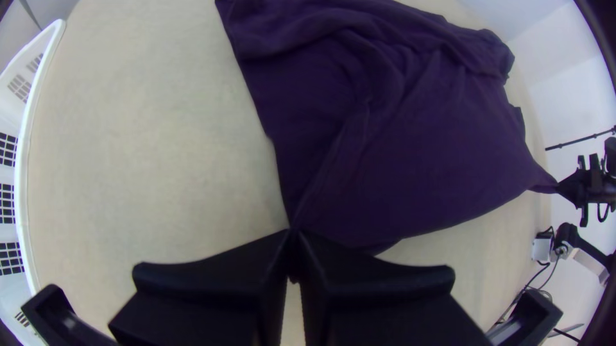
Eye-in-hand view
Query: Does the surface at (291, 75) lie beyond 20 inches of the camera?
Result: No
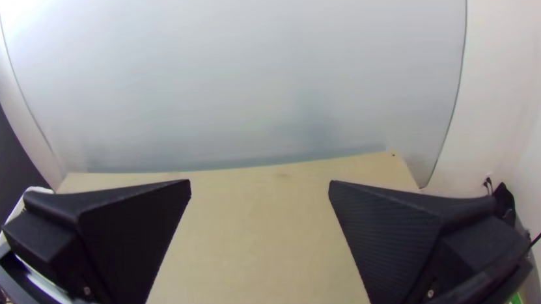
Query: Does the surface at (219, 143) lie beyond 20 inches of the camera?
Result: Yes
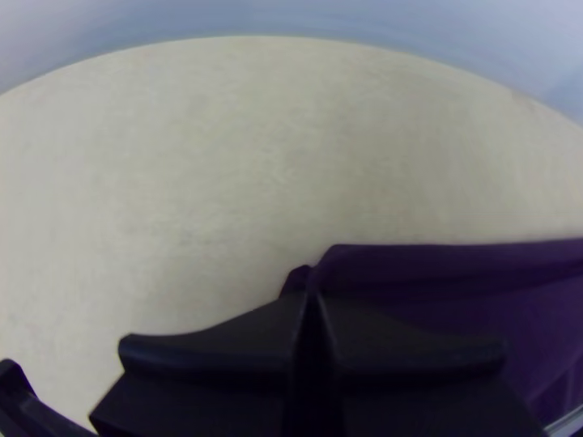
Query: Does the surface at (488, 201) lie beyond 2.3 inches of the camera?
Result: Yes
